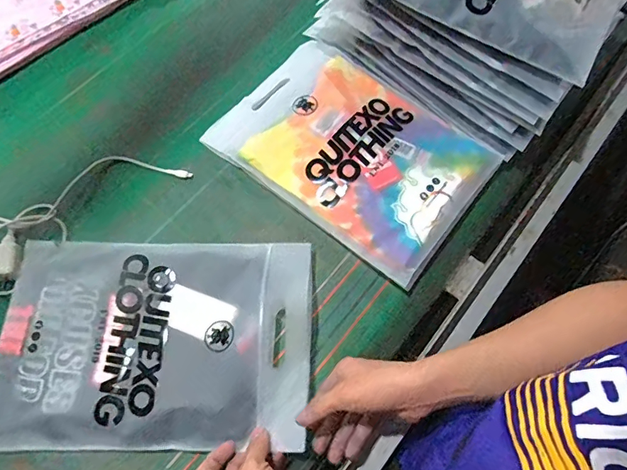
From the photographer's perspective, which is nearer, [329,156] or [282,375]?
[282,375]

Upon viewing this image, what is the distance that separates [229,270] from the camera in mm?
561

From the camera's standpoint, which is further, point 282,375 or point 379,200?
point 379,200

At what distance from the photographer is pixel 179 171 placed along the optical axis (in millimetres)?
633

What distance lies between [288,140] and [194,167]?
14.2cm

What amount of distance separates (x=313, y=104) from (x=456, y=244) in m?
0.281

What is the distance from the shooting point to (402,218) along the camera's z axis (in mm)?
577

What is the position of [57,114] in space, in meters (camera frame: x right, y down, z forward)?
(-0.383, -0.181, 0.682)

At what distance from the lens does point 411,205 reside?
1.907 ft

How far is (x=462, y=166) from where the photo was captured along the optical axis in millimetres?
610

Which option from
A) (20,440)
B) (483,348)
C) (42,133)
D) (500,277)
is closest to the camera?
(483,348)

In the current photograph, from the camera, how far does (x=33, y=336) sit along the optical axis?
535 mm

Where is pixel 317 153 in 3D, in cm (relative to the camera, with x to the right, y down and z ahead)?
(0.6, -11.1, 61.0)

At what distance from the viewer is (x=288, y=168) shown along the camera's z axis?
61.2 cm

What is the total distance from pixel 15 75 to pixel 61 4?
0.439 ft

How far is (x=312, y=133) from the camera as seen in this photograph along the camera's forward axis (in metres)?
0.620

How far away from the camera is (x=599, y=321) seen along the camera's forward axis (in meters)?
0.392

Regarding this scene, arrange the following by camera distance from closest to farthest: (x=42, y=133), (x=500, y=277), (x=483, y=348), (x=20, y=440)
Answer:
(x=483, y=348) → (x=20, y=440) → (x=500, y=277) → (x=42, y=133)

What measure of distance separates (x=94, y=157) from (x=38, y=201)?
3.65 inches

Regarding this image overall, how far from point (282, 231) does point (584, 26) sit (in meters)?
0.447

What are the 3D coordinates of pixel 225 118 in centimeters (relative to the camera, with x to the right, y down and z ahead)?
(-13.1, -17.4, 67.2)

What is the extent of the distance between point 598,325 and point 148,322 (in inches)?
18.60

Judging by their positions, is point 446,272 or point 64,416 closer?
point 64,416
